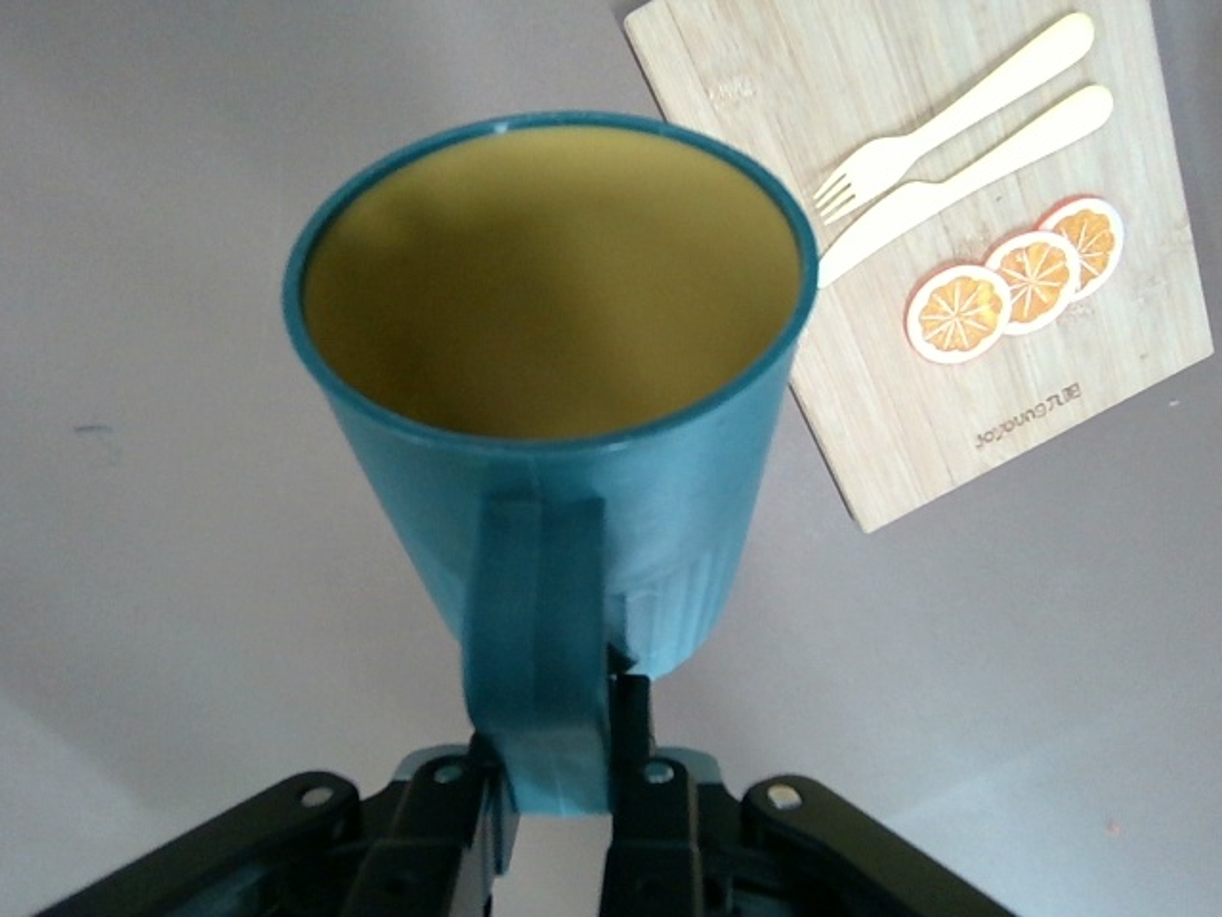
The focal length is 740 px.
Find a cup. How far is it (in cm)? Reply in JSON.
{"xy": [545, 310], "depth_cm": 16.2}
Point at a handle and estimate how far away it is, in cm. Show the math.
Position in the image: (531, 621)
Opposite edges: (462, 658), (606, 654)
Span in the image = √((606 − 462)² + (658 − 654)²) = 144 px
True span ≈ 1.8 cm
Distance = focal length × true span / span in the image = 740 × 1.8 / 144 = 9.2 cm
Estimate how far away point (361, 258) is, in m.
0.131
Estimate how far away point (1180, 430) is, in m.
0.494
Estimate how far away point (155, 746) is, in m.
0.501
